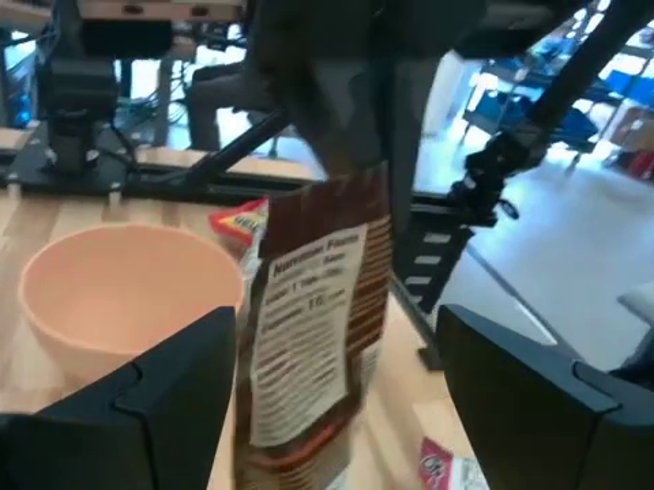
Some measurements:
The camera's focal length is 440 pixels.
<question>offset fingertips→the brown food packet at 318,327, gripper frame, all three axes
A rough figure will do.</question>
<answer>left by 1cm, down by 1cm, forward by 1cm</answer>
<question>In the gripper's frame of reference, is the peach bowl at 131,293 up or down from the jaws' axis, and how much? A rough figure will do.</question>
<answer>down by 11cm</answer>
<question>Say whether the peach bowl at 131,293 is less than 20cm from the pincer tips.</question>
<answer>no</answer>
